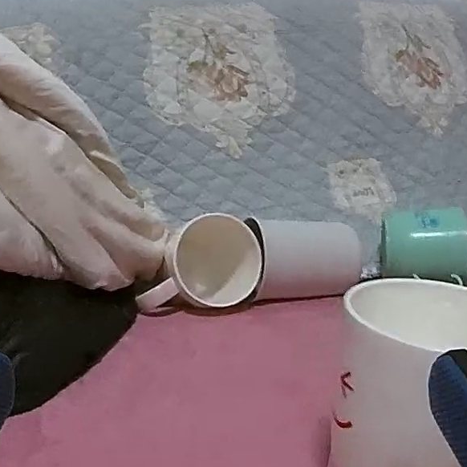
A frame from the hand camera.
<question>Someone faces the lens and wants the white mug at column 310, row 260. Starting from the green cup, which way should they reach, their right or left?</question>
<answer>right</answer>
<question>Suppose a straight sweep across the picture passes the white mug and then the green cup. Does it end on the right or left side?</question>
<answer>right</answer>
